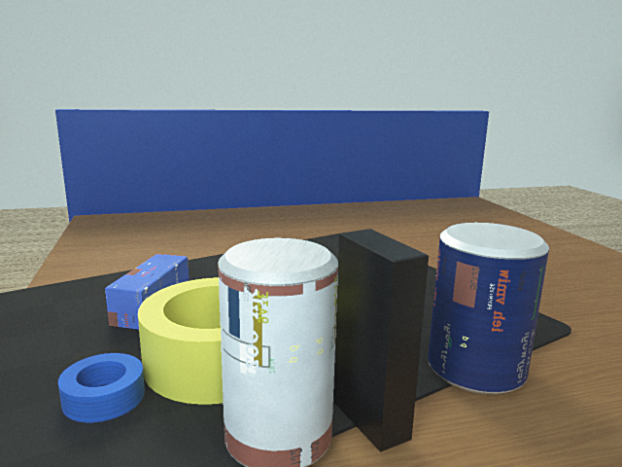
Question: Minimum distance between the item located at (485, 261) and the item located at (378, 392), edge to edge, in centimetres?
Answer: 6

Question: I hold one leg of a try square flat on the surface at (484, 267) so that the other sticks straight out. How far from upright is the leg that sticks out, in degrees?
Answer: 90

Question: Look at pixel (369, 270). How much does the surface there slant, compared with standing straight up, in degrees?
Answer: 0

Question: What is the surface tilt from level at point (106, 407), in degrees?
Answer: 90

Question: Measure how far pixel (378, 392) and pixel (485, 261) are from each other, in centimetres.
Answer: 11

